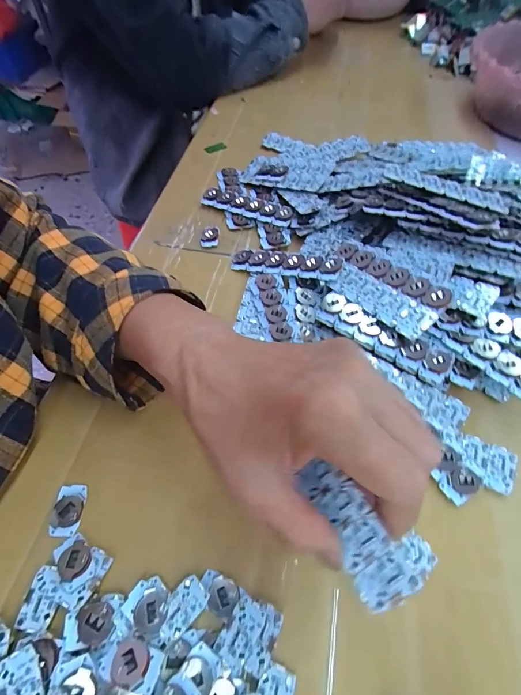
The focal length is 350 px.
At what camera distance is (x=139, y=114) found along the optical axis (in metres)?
0.641

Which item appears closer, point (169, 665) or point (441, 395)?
point (169, 665)

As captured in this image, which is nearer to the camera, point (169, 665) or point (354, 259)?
point (169, 665)

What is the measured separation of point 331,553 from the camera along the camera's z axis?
166 millimetres

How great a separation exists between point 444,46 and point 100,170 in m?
0.715

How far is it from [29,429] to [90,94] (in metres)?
0.713

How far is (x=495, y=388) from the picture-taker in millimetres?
273

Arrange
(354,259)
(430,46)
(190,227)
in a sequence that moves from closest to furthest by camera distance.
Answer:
(354,259)
(190,227)
(430,46)

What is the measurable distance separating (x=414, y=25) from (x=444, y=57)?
0.446 feet

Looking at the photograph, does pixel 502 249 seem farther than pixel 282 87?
No

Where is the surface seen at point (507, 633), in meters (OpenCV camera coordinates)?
(0.141, 0.163, 0.199)

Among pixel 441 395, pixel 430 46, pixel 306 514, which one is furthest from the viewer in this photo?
pixel 430 46

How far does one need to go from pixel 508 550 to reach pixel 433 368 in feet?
0.401

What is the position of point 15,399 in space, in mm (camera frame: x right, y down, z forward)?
(-155, 33, 221)

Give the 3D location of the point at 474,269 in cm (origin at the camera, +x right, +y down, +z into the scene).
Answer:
(16.9, -6.2, 27.5)

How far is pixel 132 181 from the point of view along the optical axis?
0.743 meters

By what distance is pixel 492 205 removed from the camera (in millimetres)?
288

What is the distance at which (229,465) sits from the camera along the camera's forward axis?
15.6cm

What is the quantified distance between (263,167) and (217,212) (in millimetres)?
87

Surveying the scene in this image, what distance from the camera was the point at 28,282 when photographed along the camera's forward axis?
254mm

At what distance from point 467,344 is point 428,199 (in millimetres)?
129

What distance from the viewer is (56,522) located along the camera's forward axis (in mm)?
216

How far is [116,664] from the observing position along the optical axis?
0.171 m
